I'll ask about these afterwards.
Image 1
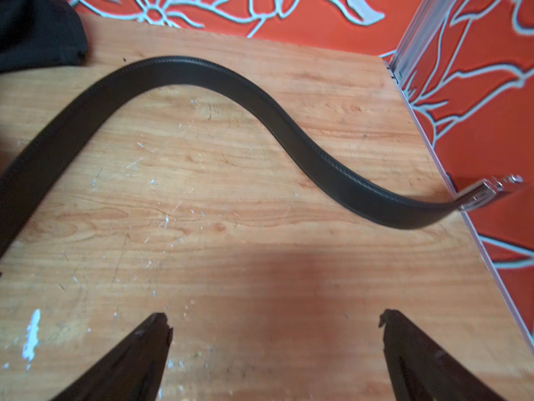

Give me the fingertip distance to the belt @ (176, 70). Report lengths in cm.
30 cm

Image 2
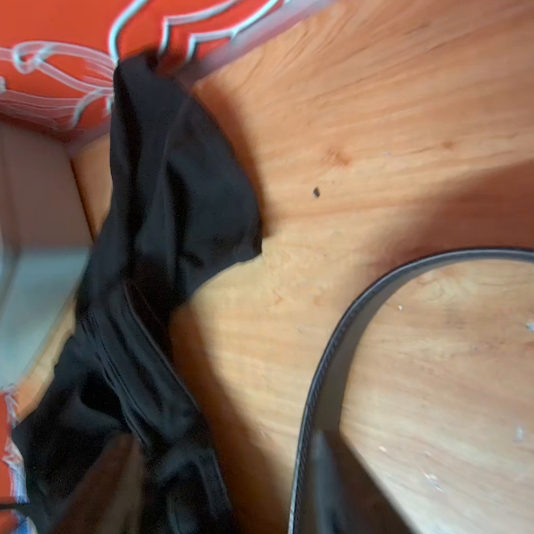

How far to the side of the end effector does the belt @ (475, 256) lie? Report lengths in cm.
Right: 11 cm

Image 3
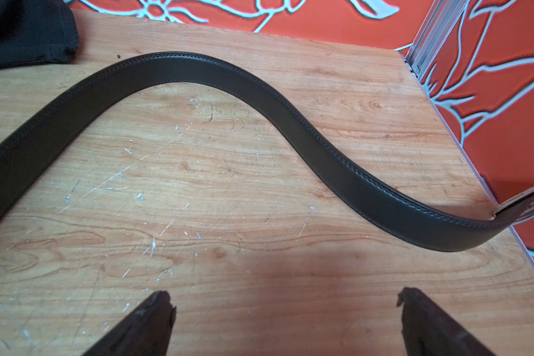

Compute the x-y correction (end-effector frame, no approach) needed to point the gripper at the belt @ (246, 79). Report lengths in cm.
Left: 5 cm, then up: 5 cm

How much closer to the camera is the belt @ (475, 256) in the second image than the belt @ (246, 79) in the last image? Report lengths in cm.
10 cm

